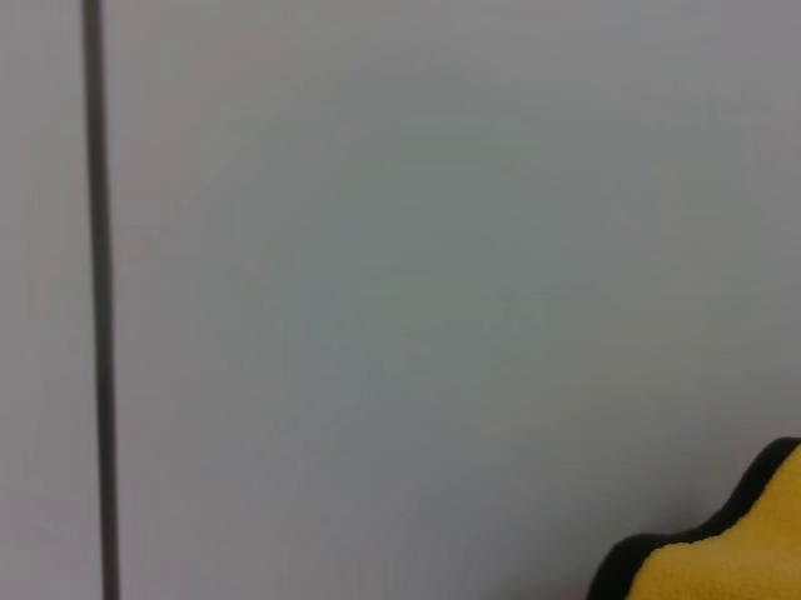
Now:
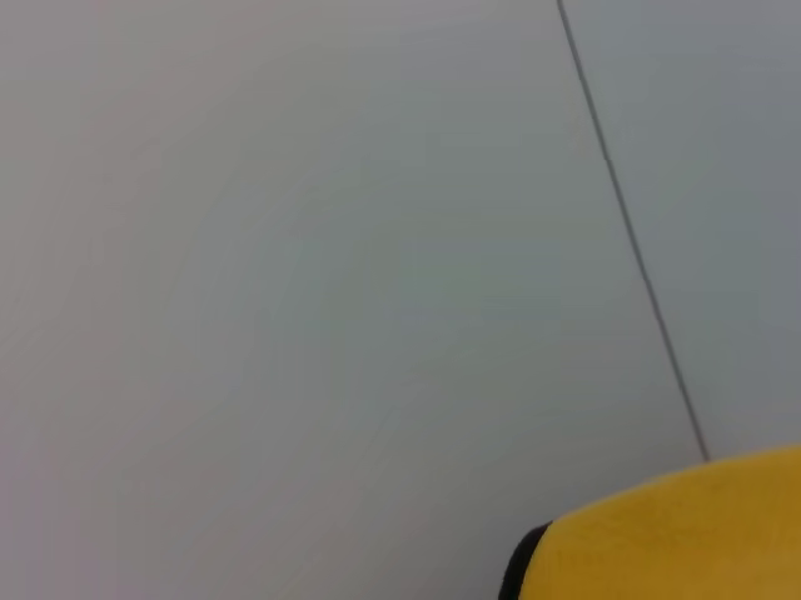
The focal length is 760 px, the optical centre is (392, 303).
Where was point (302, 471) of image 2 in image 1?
[568, 292]
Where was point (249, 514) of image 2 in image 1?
[508, 310]
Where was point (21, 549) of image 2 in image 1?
[316, 257]
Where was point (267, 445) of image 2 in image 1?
[548, 255]
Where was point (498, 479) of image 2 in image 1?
[731, 374]
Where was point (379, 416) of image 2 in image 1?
[656, 271]
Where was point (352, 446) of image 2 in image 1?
[621, 289]
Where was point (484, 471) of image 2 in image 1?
[722, 362]
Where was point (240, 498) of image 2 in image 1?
[507, 293]
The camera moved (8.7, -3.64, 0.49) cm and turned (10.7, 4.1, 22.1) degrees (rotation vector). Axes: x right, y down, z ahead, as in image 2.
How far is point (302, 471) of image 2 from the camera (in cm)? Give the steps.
In image 1: (568, 292)
Lens distortion: small
Without the rotation = (568, 292) rotated by (-10.7, -4.1, -22.1) degrees = (524, 376)
Parallax in x = 524 - 302 = 222 px
Pixels from centre = 524 - 392 = 132 px
Depth = (focal length * move right - pixels from centre * move ahead) / parallax = (760 * 8.7 - 132 * 0.49) / 222 = (6612 - 64.68) / 222 = 6547.32 / 222 = 29.5 cm
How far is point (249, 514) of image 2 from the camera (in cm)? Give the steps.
In image 1: (508, 310)
Lens distortion: small
Without the rotation = (508, 310) rotated by (-10.7, -4.1, -22.1) degrees = (477, 415)
Parallax in x = 477 - 249 = 228 px
Pixels from centre = 477 - 392 = 85 px
Depth = (focal length * move right - pixels from centre * move ahead) / parallax = (760 * 8.7 - 85 * 0.49) / 228 = (6612 - 41.65) / 228 = 6570.35 / 228 = 28.8 cm
